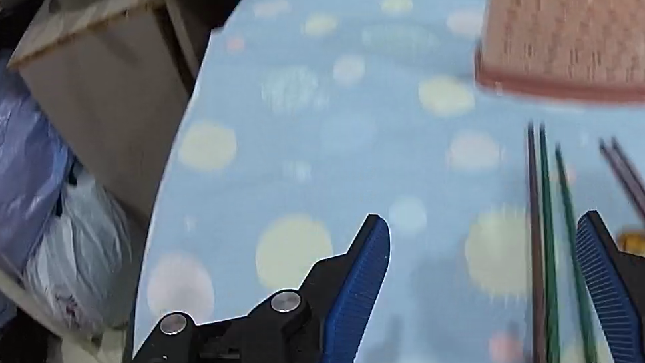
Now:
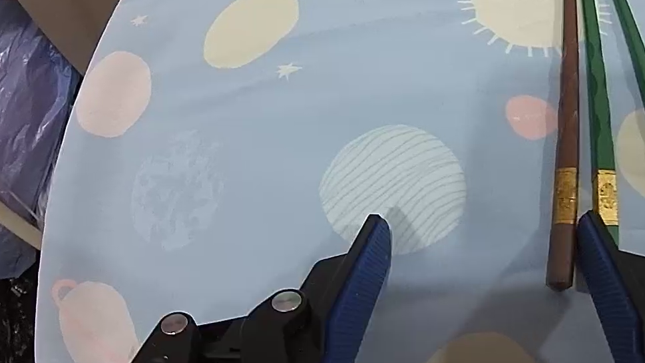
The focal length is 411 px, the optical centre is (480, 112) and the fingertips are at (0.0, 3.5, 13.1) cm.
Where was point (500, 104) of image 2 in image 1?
[485, 341]
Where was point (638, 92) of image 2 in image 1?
[579, 326]
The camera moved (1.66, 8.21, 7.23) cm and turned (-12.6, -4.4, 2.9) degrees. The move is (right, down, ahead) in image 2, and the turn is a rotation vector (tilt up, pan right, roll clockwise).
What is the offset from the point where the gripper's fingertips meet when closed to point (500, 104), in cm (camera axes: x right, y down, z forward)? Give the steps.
Match in image 1: (485, 341)
Lens distortion: too large to triangulate
Estimated depth ≈ 15.2 cm
Right of the camera = (x - centre x) · depth / focal length = (500 - 480) · 15.2 / 411 = 0.7 cm
Down from the camera = (y - centre y) · depth / focal length = (104 - 112) · 15.2 / 411 = -0.3 cm
From the fingertips = (right, down, depth) - fingertips = (0.7, -0.3, 15.2) - (0.0, 3.5, 13.1) = (0.7, -3.8, 2.1) cm
Between the fingers? no
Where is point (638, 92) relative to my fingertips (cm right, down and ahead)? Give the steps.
Match in image 1: (579, 326)
Lens distortion: too large to triangulate
Estimated depth ≈ 15.8 cm
Right of the camera ≈ 6.4 cm
Down from the camera ≈ -0.8 cm
From the fingertips = (right, down, depth) - fingertips = (6.4, -0.8, 15.8) - (0.0, 3.5, 13.1) = (6.4, -4.3, 2.7) cm
Between the fingers? no
